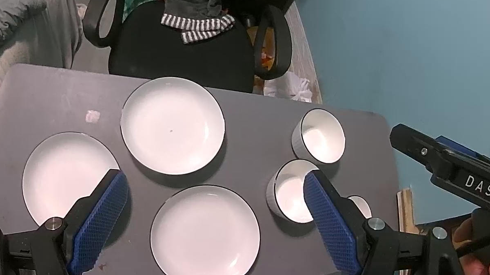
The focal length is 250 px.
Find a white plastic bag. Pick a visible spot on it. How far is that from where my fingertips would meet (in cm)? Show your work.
Where the fingertips would meet: at (213, 168), depth ~ 13.1 cm
White plastic bag: at (289, 86), depth ~ 93.3 cm
Ahead = object depth - fingertip depth = 93.3 - 13.1 = 80.2 cm
Right of the fingertips ~ 28.9 cm
Down from the fingertips ~ -9.8 cm
Straight-line distance = sqrt(ahead**2 + right**2 + down**2) = sqrt(80.2**2 + 28.9**2 + (-9.8)**2) = 85.8 cm
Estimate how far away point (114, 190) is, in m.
0.095
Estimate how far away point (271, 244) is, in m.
0.373
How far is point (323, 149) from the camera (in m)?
0.467
